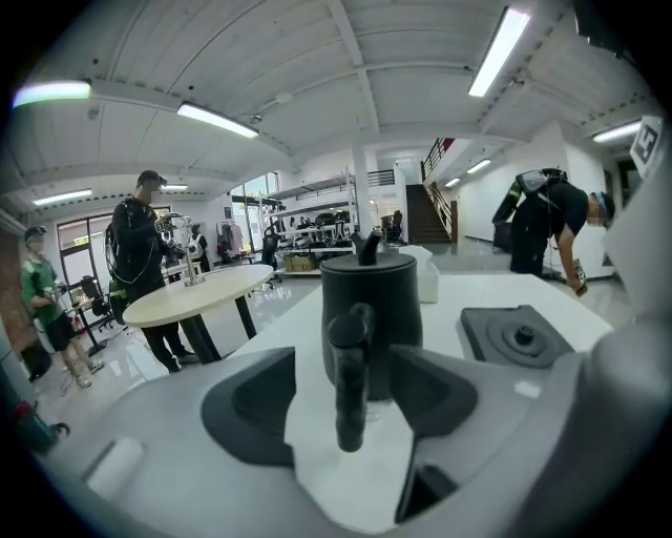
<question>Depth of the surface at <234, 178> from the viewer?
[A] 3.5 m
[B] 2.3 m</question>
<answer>[A] 3.5 m</answer>
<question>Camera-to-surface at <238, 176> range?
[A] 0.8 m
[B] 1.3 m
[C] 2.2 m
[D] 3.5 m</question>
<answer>[D] 3.5 m</answer>
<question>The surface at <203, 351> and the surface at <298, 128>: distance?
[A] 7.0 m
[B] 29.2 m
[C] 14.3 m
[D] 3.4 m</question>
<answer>[D] 3.4 m</answer>
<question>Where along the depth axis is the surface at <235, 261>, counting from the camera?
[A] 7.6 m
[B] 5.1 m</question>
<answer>[B] 5.1 m</answer>
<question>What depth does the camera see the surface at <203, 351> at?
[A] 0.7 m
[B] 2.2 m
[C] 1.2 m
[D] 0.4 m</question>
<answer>[A] 0.7 m</answer>
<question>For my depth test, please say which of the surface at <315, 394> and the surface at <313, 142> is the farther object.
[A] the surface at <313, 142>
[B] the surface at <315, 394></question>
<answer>[A] the surface at <313, 142></answer>
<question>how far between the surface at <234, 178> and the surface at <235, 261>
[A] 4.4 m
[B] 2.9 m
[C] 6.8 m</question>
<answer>[B] 2.9 m</answer>
